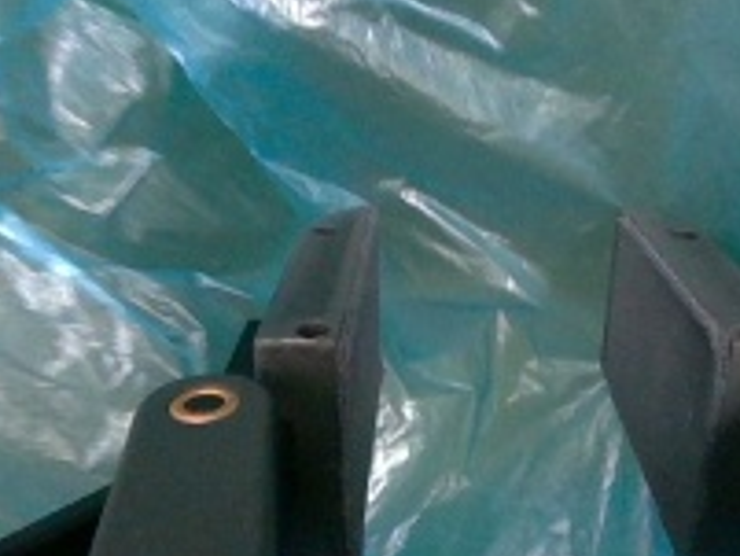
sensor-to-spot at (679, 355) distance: 83 mm
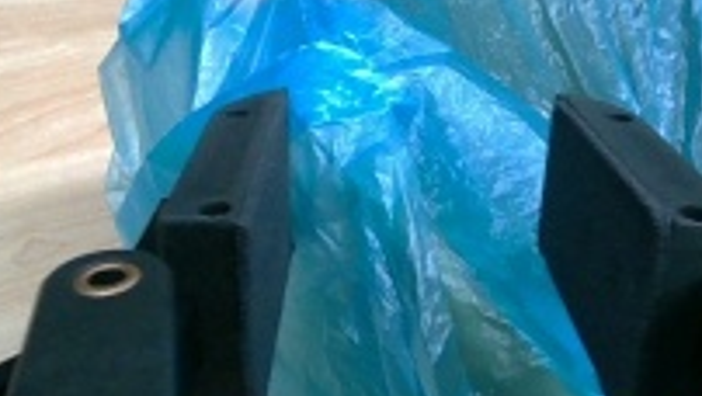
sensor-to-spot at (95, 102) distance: 376 mm
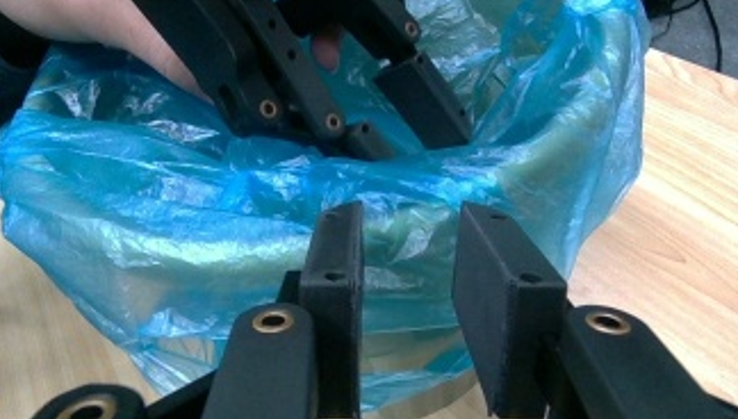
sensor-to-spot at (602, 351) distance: 62 mm
